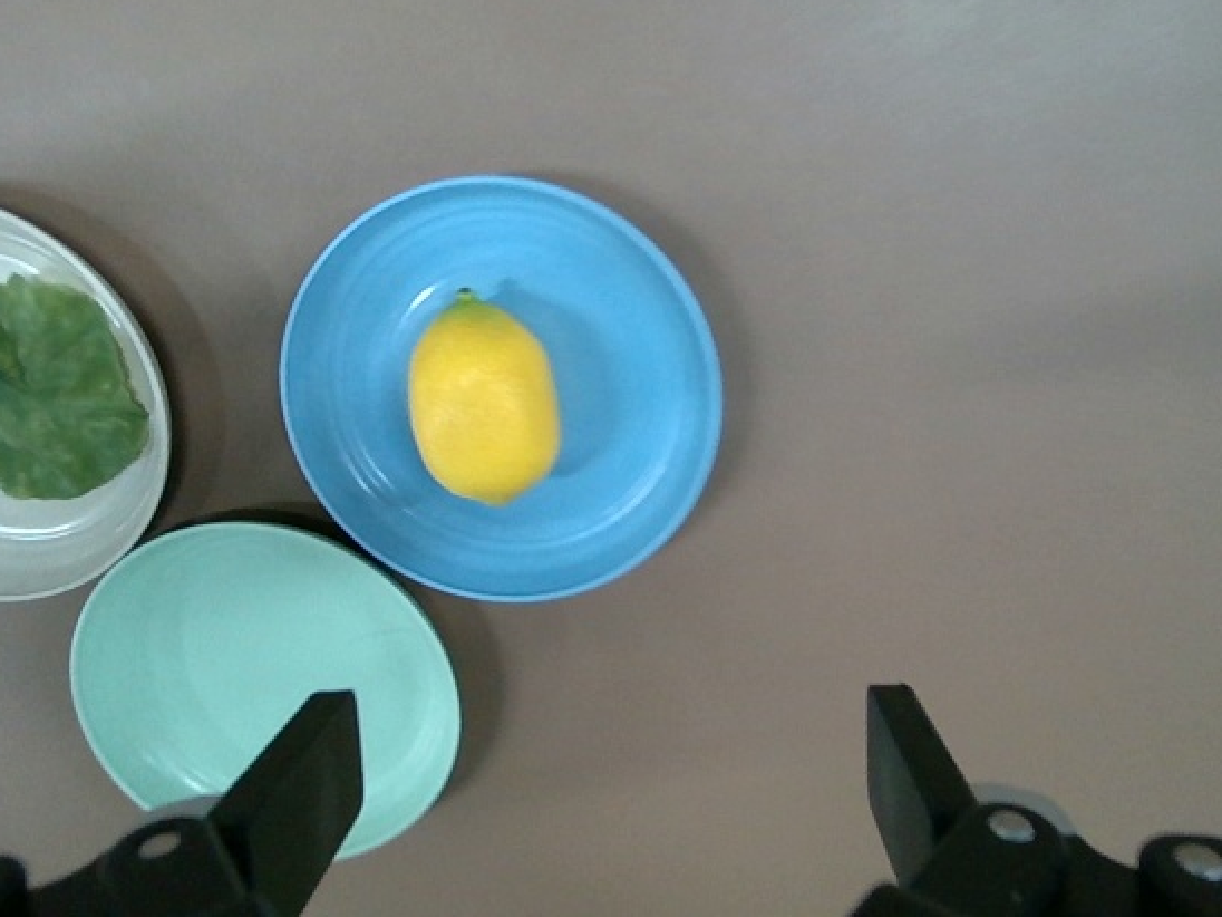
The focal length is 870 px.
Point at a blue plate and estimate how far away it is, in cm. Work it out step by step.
Location: (647, 293)
Edge pixels: (279, 389), (721, 389)
Apparent span = 721 − 279 = 442 px
Real span ≈ 19.4 cm
Distance = focal length × real span ÷ apparent span = 870 × 19.4 ÷ 442 = 38.2 cm
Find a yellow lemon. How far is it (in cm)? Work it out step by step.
Location: (487, 400)
Edge pixels: (485, 302), (485, 503)
Apparent span = 503 − 302 = 201 px
Real span ≈ 8.3 cm
Distance = focal length × real span ÷ apparent span = 870 × 8.3 ÷ 201 = 35.9 cm
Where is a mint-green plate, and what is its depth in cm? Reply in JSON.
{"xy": [221, 674], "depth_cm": 43.9}
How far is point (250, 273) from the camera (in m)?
0.40
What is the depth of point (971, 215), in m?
0.38
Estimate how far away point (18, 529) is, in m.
0.43
